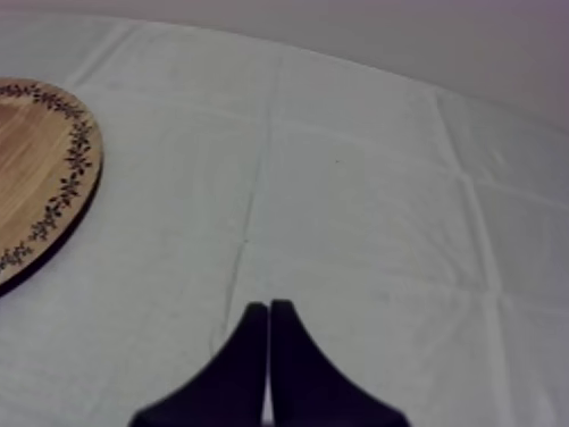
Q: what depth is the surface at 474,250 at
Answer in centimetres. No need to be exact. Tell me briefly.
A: The surface at 474,250 sits 40 centimetres from the camera.
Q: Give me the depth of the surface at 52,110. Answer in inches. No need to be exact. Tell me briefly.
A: Relative to the camera, the surface at 52,110 sits at a depth of 15 inches.
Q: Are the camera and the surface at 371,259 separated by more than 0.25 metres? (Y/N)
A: Y.
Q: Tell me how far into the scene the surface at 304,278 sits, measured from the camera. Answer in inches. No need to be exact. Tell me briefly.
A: In camera coordinates, the surface at 304,278 has a depth of 13 inches.
